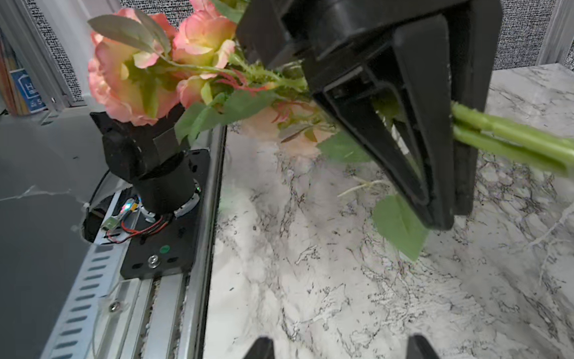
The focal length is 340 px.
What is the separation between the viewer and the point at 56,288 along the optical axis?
0.399m

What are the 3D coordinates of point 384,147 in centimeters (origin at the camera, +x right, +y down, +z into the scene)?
(4.4, -1.3, 14.4)

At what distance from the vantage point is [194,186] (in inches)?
17.97

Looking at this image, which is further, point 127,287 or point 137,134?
point 127,287

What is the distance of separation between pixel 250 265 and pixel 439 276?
8.02 inches

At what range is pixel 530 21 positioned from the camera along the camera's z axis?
2.202ft

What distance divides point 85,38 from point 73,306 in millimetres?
240

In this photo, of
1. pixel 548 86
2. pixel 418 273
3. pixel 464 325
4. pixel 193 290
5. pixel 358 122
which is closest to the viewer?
pixel 358 122

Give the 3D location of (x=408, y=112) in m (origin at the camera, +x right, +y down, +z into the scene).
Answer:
(0.043, -0.022, 0.111)

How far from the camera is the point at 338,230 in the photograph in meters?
0.403

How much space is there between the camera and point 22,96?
26.54 inches

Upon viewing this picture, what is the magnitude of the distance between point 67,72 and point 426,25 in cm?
71.6

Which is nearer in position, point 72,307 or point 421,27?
point 421,27

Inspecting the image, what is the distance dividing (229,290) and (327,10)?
31.9 centimetres

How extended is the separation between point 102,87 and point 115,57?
0.072 feet

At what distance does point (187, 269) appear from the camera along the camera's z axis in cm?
38.9

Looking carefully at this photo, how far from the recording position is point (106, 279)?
397 mm

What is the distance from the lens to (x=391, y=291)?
0.334 meters

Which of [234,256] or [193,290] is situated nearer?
[193,290]

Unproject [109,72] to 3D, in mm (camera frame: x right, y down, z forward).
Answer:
(-115, -67, 245)

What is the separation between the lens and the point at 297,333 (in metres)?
0.319

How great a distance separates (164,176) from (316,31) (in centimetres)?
33.8

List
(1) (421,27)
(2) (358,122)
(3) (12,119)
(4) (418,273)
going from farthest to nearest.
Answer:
(3) (12,119)
(4) (418,273)
(2) (358,122)
(1) (421,27)
